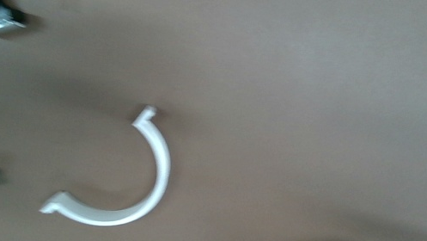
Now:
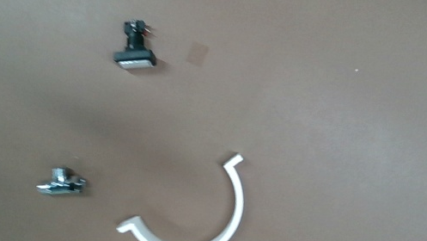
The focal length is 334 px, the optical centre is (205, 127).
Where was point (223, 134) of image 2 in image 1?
[129, 87]
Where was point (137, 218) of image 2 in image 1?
[63, 194]
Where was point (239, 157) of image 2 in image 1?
[152, 109]
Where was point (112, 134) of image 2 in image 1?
[4, 113]
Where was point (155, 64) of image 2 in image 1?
[26, 21]
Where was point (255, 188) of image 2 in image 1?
[178, 138]
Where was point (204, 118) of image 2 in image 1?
[103, 73]
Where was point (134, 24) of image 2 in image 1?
out of view
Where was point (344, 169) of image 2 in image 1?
[270, 98]
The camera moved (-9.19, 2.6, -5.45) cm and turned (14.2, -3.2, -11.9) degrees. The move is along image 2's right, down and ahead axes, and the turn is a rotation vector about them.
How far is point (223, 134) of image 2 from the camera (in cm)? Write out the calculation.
Match in image 1: (129, 87)
Lens distortion: small
Without the rotation = (129, 87) rotated by (-14.2, 3.2, 11.9) degrees = (150, 157)
Parallax in x = 150 - 223 = -73 px
Pixels from centre = 150 - 205 = -55 px
Depth = (focal length * move right - pixels from centre * move ahead) / parallax = (334 * (-9.19) - (-55) * (-5.45)) / (-73) = (-3069.46 - 299.75) / (-73) = -3369.21 / (-73) = 46.2 cm
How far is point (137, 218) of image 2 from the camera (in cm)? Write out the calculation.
Match in image 1: (63, 194)
Lens distortion: small
Without the rotation = (63, 194) rotated by (-14.2, 3.2, 11.9) degrees = (55, 251)
Parallax in x = 55 - 137 = -82 px
Pixels from centre = 55 - 205 = -150 px
Depth = (focal length * move right - pixels from centre * move ahead) / parallax = (334 * (-9.19) - (-150) * (-5.45)) / (-82) = (-3069.46 - 817.5) / (-82) = -3886.96 / (-82) = 47.4 cm
